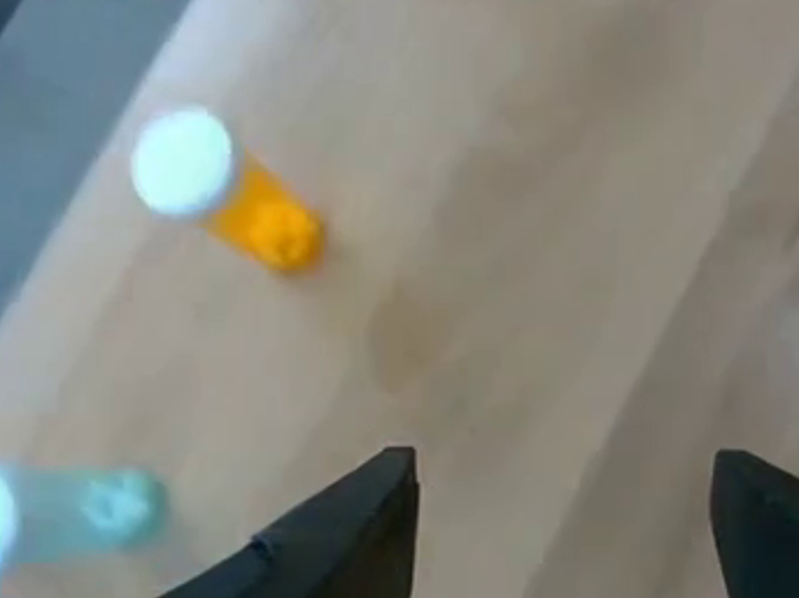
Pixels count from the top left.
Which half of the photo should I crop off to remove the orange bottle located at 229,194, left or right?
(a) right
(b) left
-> b
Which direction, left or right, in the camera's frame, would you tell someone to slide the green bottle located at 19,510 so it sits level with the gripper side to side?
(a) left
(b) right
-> b
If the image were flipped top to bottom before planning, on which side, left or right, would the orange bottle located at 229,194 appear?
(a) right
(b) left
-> b
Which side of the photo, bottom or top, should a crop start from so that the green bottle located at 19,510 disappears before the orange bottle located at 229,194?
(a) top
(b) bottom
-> b
